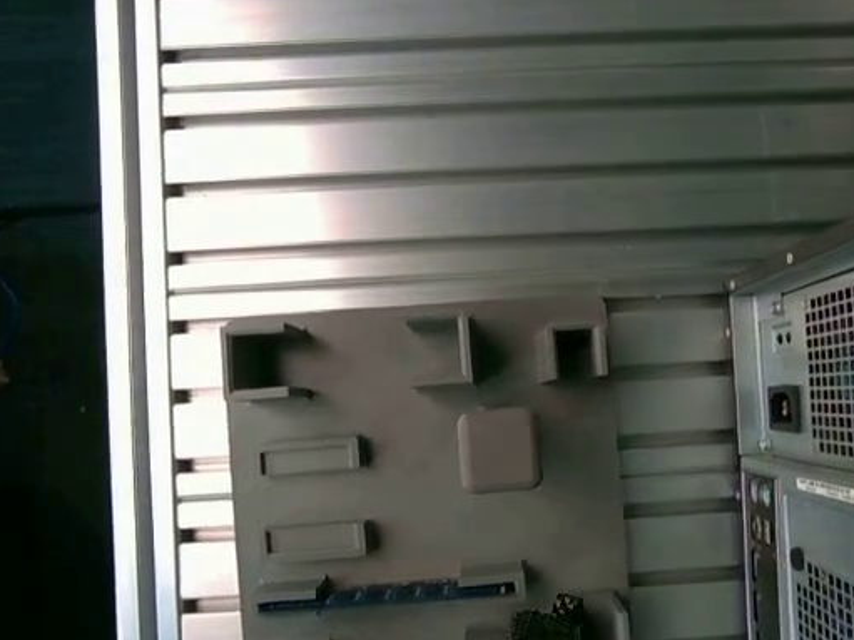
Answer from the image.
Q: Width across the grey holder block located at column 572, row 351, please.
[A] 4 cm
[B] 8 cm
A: A
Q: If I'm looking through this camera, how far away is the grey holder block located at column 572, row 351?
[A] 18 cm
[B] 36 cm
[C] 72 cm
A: B
